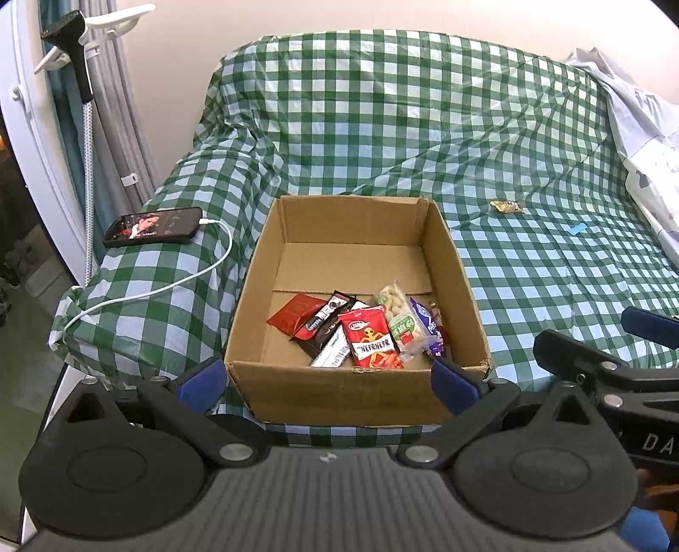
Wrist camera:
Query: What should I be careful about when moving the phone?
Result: Gently unplug the white cable first so that it doesn't get tugged or bent.
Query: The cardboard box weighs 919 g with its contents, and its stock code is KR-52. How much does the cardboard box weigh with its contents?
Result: The cardboard box weighs 919 g with its contents.
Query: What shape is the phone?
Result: A rectangle with rounded corners
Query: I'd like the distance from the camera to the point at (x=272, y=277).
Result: 20.0 inches.
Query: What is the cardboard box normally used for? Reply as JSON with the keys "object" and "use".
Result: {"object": "cardboard box", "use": "storing or carrying things"}
